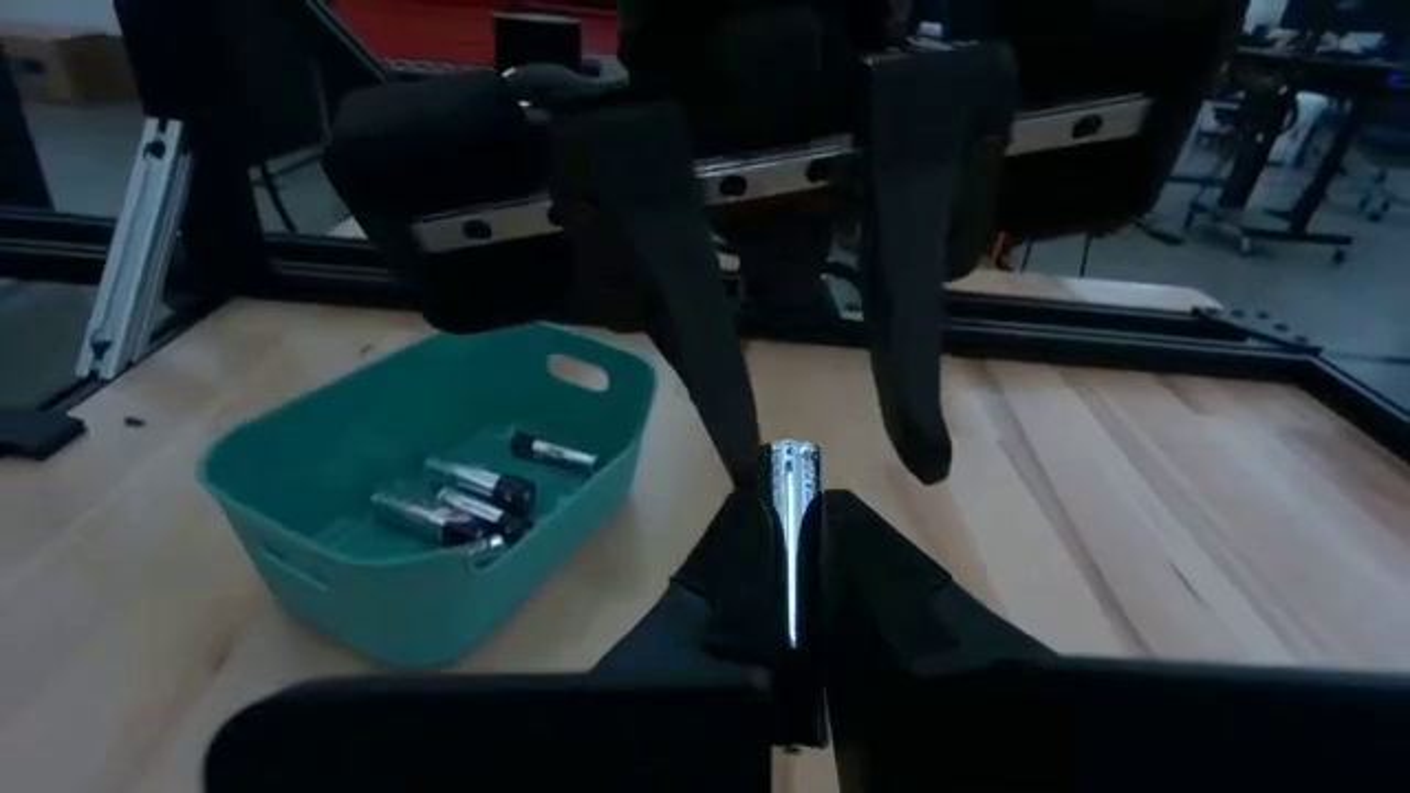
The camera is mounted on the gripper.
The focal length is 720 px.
Q: Tell me whether the metal bracket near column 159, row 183 is left or right of the tiny silvery battery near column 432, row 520 in the image.
A: left
Q: Relative to the teal tray near column 393, row 593, is the metal bracket up or down in the image?
A: up
Q: To get to the teal tray near column 393, row 593, must the metal bracket move right or left in the picture?
A: right
